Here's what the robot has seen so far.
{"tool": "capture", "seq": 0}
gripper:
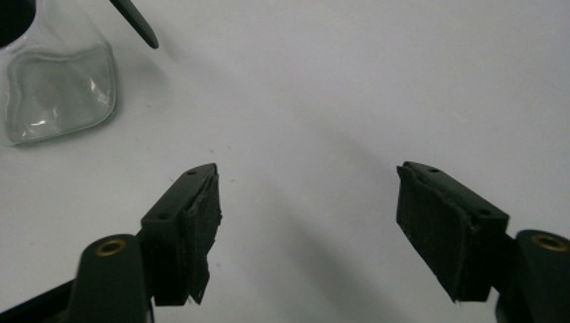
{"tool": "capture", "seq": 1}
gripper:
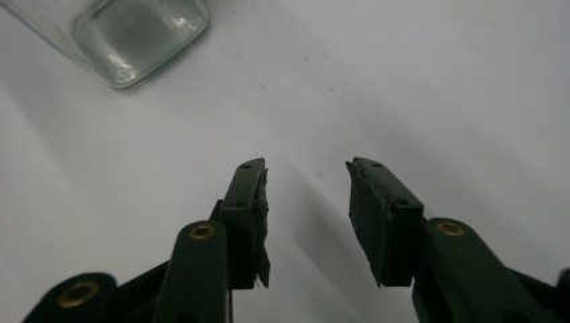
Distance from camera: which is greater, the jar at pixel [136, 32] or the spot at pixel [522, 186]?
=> The jar at pixel [136, 32].
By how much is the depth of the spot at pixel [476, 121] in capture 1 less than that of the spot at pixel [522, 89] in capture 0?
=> 42 millimeters.
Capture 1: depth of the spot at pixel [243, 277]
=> 73 millimeters.
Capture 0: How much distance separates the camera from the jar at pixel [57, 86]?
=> 186 millimeters.
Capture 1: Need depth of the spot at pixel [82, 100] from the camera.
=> 160 millimeters.
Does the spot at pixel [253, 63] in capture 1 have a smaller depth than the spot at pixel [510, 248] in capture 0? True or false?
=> False.
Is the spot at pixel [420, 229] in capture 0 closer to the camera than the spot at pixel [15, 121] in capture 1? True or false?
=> True.
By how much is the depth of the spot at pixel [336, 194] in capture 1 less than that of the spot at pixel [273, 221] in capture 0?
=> 22 millimeters.
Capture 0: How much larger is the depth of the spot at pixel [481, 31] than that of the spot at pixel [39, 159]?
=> 29 millimeters.
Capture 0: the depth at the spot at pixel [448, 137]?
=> 175 millimeters.
